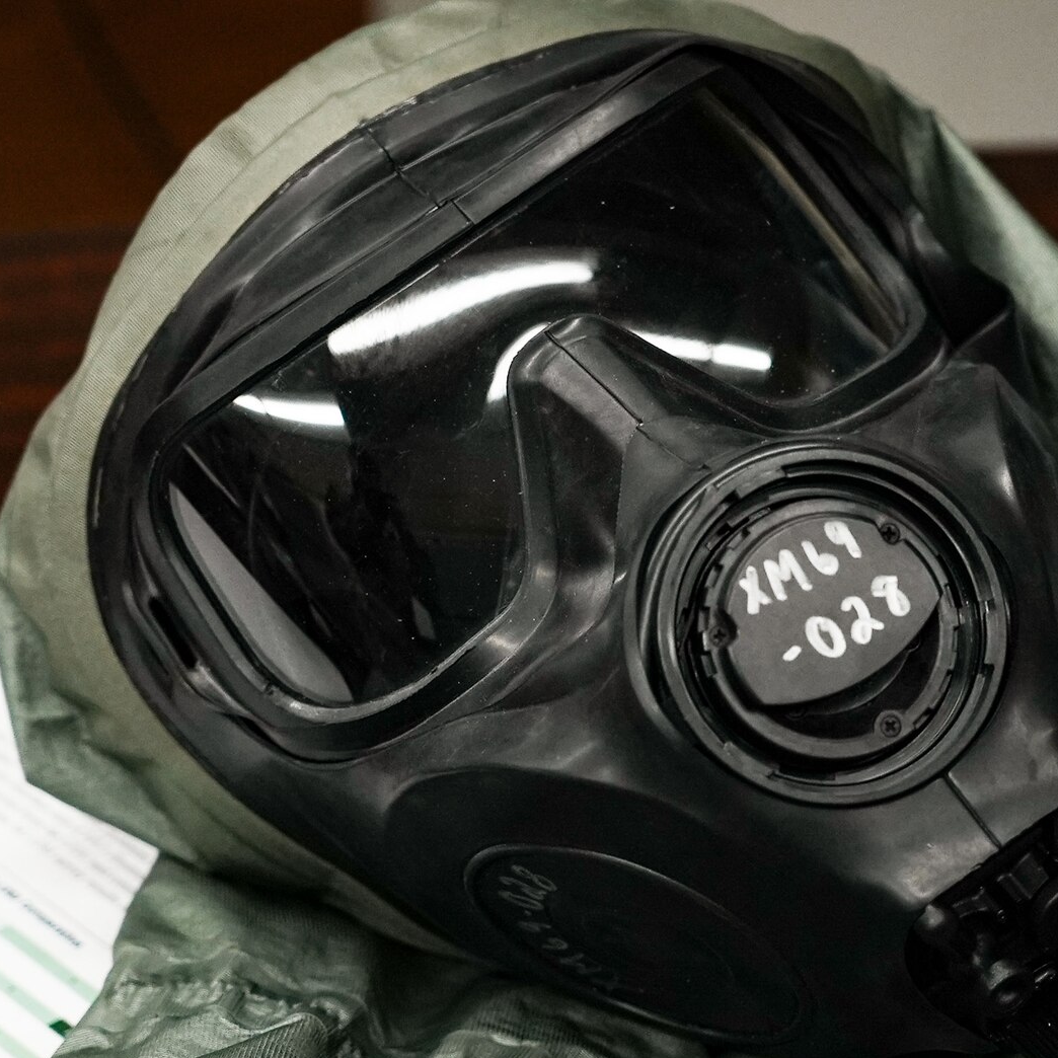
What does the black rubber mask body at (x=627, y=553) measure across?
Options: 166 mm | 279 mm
166 mm

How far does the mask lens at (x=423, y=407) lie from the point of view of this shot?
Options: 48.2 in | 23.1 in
23.1 in

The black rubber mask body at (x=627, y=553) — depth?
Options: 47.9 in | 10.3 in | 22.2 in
22.2 in

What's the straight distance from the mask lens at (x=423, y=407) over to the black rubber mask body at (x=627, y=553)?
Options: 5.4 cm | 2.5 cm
5.4 cm

